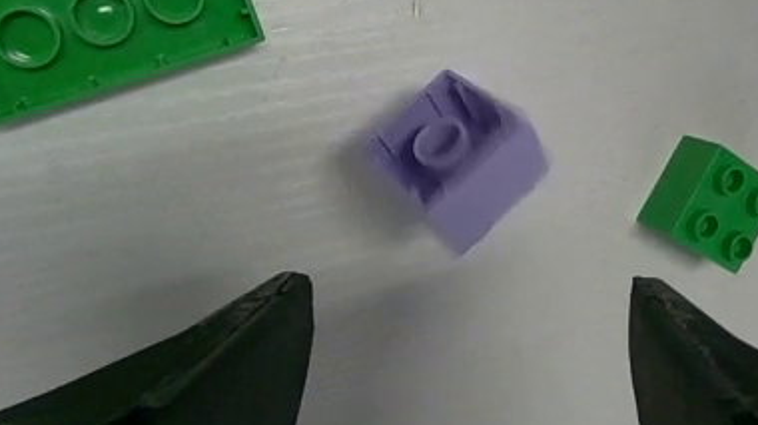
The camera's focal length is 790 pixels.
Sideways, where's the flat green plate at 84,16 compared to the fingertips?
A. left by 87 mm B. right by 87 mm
A
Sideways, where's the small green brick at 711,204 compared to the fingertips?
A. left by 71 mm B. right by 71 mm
B
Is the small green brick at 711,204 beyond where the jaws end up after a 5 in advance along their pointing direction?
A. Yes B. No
B
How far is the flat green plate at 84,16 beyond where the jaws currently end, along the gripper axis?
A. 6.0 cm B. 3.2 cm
A
